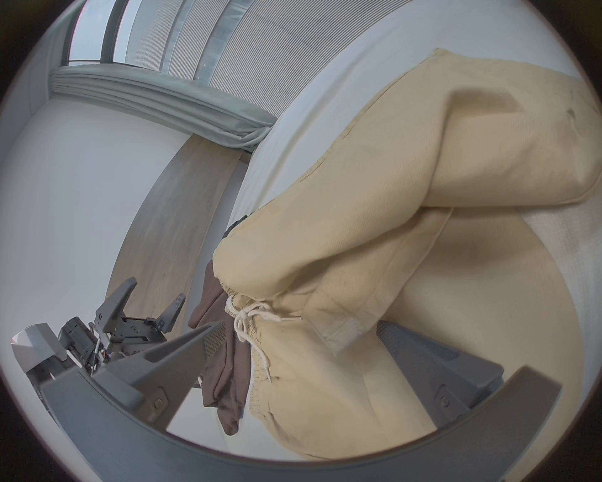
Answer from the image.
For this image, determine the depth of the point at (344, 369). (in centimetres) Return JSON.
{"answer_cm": 9.7}
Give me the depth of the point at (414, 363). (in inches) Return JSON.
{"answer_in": 2.2}
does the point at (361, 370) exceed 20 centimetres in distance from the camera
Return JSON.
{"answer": false}
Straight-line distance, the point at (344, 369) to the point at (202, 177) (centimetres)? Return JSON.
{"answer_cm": 108.9}
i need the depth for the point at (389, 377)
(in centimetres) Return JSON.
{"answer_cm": 7.4}
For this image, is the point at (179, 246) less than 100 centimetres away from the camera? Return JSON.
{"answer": true}
